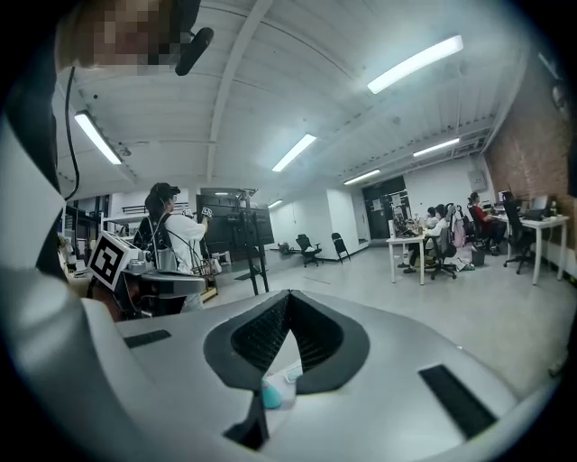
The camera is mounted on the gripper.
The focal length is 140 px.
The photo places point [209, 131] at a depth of 6 ft.
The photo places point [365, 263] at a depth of 11 ft.
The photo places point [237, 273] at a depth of 11 ft.
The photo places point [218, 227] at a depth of 5 ft.
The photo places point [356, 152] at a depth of 10 ft.
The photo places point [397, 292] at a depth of 5 ft.
